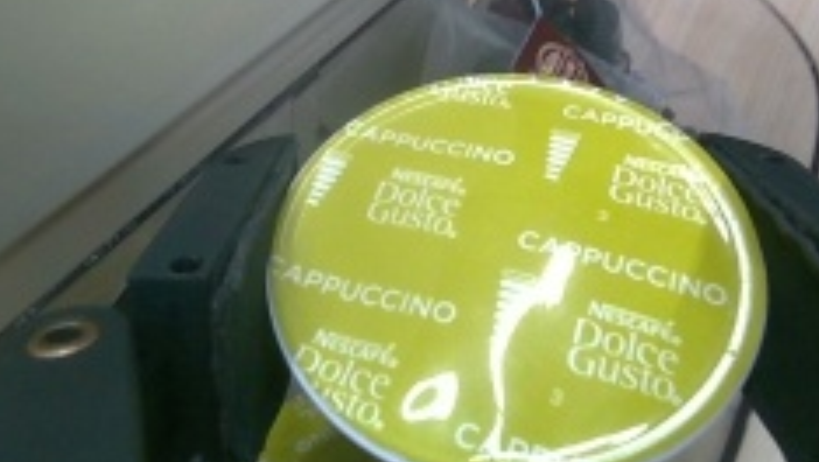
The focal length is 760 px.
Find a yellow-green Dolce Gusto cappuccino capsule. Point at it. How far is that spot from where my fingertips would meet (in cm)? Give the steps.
Where the fingertips would meet: pixel (488, 194), depth ≈ 11.4 cm
Yellow-green Dolce Gusto cappuccino capsule: pixel (519, 267), depth ≈ 8.1 cm
Forward = object depth − fingertip depth = 8.1 − 11.4 = -3.3 cm
Right of the fingertips ≈ 0.1 cm
Down from the fingertips ≈ 0.6 cm
Total distance = √(forward² + right² + down²) = √((-3.3)² + 0.1² + 0.6²) = 3.4 cm
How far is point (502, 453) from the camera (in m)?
0.070
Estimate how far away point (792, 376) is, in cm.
7.7
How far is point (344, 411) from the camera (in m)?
0.073
